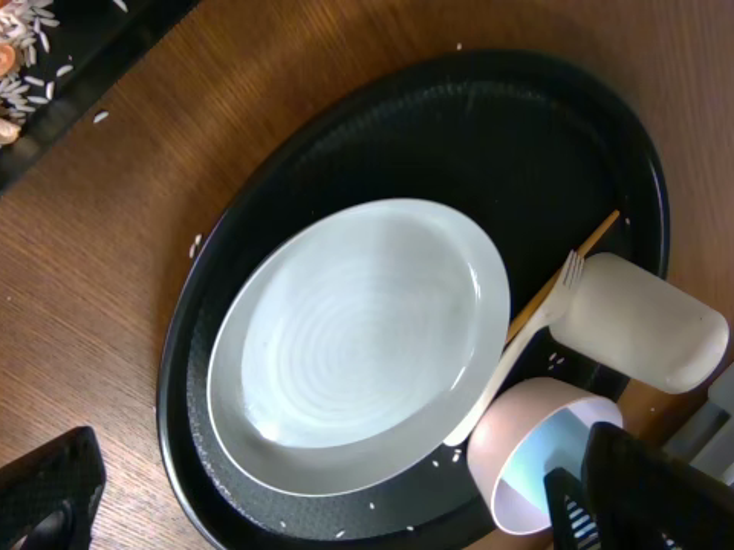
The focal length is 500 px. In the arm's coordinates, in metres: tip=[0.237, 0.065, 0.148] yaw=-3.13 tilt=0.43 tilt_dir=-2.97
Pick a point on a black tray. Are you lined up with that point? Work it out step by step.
Black tray: at (490, 132)
Spot straight below the gripper: (211, 237)
Error right in the image ≈ 0.157 m
Error up in the image ≈ 0.037 m
Image right, in the arm's axes = (cos(yaw), sin(yaw)) = (cos(-3.13), sin(-3.13)) = (-1.000, -0.012)
Image up, in the arm's axes = (-sin(yaw), cos(yaw)) = (0.012, -1.000)
Move = error right × image right + error up × image up = 0.157 × (-1.000, -0.012) + 0.037 × (0.012, -1.000) = (-0.157, -0.039) m
Target = tip + move = (0.237, 0.065) + (-0.157, -0.039) = (0.080, 0.026) m
Distance to move = √((-0.157)² + (-0.039)²) = 0.162 m
Lined up (within 0.02 m)? 0.162 ≥ 0.02, so no
